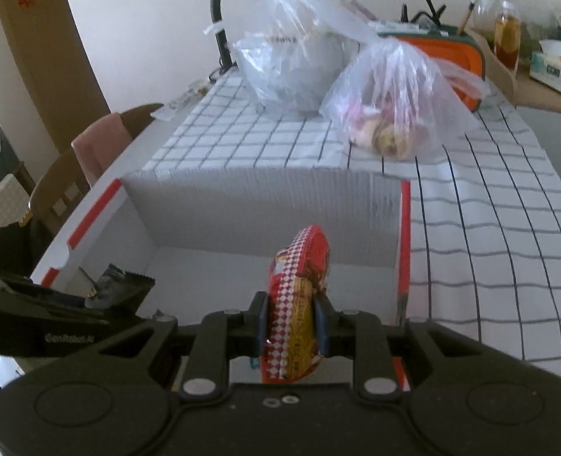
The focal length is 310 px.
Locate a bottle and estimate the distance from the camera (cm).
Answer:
(503, 39), 43.5 cm

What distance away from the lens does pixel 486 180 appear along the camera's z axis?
328mm

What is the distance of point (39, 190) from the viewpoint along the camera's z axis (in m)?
0.557

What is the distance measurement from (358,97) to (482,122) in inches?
9.62

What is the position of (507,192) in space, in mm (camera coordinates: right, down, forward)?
(284, -45, 307)

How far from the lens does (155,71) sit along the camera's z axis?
89.5 centimetres

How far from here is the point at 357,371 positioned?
6.2 cm

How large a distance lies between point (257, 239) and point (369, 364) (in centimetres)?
23.7

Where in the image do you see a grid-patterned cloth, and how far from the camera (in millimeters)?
(482, 235), 275 millimeters

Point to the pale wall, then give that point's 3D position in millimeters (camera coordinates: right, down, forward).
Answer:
(141, 8), at (-453, -697, 718)

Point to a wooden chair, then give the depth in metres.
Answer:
(63, 176), 0.619 metres

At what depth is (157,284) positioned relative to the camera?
317 millimetres

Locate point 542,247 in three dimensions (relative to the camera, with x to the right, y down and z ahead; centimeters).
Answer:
(28.5, 2.2, 24.4)

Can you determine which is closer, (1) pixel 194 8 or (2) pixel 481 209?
(2) pixel 481 209

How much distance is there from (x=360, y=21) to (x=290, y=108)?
0.222m

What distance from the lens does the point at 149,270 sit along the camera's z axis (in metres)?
0.332

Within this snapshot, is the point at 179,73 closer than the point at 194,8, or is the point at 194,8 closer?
the point at 194,8

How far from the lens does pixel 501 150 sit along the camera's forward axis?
0.363 meters

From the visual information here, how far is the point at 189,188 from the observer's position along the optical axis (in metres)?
0.274

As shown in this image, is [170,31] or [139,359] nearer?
[139,359]

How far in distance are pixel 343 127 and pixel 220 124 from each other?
252 millimetres
